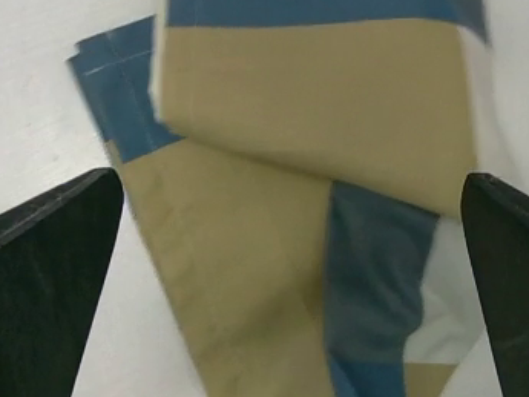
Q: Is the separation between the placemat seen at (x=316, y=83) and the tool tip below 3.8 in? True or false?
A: False
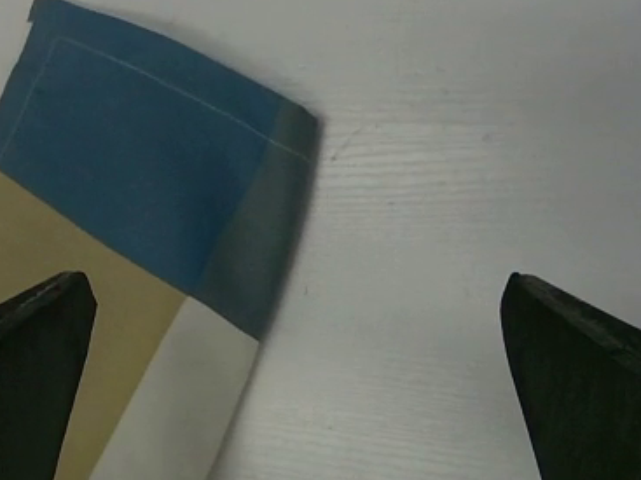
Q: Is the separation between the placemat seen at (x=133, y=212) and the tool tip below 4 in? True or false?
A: False
